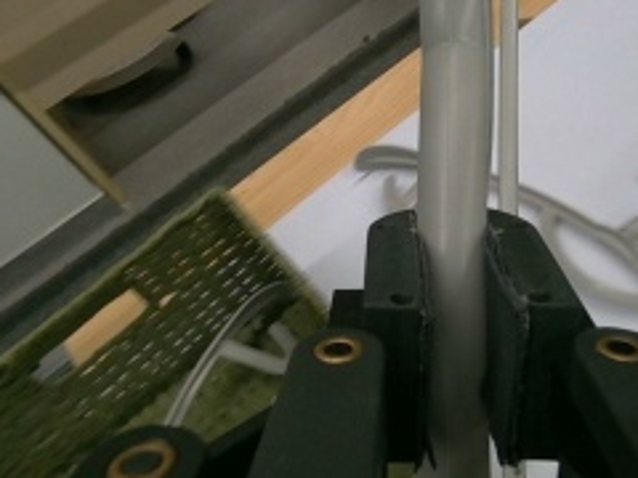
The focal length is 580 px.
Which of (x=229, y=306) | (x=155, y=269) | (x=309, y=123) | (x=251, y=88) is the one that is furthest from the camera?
(x=251, y=88)

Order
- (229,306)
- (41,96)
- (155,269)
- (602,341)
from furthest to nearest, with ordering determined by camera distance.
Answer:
1. (41,96)
2. (229,306)
3. (155,269)
4. (602,341)

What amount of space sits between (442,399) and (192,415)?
1.187ft

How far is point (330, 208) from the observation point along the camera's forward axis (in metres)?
0.503

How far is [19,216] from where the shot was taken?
1443 mm

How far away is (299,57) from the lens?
1.737 metres

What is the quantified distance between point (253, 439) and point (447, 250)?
0.143ft

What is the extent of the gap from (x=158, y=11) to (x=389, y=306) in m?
1.480

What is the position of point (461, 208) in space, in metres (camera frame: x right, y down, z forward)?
(0.024, -0.005, 0.096)

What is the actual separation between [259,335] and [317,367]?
38.1cm

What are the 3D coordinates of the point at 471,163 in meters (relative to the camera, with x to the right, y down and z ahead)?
(0.027, -0.013, 0.097)

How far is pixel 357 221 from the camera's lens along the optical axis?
1.585ft

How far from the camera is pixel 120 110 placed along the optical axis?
1.885 m

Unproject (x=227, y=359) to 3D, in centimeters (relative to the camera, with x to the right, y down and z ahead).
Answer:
(-6.6, 8.9, 44.0)

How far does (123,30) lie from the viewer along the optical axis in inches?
54.29

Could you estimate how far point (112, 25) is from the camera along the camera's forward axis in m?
1.360

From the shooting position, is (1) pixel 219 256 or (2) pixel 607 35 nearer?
(1) pixel 219 256

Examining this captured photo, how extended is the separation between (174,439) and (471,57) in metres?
0.075

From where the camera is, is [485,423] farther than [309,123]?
No

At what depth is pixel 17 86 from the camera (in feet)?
4.329

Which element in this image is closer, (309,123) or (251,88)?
(309,123)

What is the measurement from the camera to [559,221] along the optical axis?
0.414 metres

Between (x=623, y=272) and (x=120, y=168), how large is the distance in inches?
60.86
